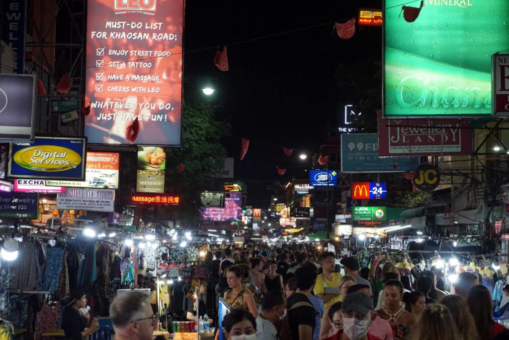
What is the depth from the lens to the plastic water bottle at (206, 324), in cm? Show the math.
Edges: (206, 314), (206, 332)
Real span across the line of sight ≈ 29.6 cm
Span in pixels = 332 - 314 = 18 px
Focal length ≈ 680 px
Depth = focal length × real span / span in pixels = 680 × 29.6 / 18 = 1118.2 cm
